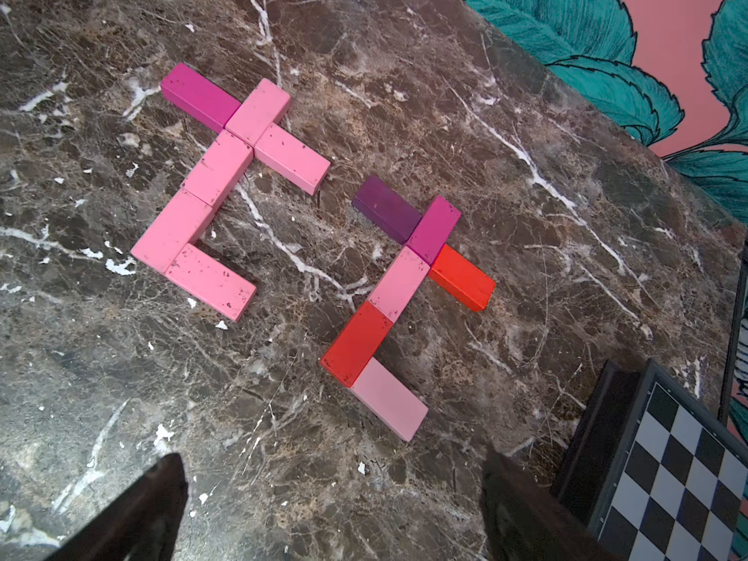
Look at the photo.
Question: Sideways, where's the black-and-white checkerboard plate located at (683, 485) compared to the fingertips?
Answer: right: 0.294 meters

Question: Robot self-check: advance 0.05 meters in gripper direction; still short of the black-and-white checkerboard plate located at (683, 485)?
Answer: yes

